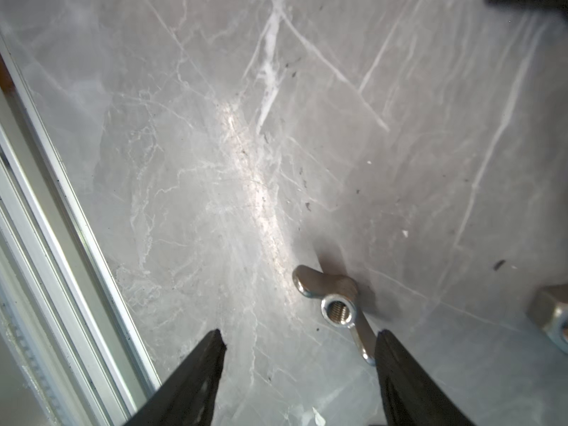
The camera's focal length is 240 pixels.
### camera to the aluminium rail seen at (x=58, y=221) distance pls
0.202 m

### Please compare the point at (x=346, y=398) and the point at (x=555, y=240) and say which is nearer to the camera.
The point at (x=555, y=240)

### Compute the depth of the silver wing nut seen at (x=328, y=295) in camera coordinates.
0.113 m

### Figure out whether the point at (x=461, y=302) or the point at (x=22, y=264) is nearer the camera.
The point at (x=461, y=302)

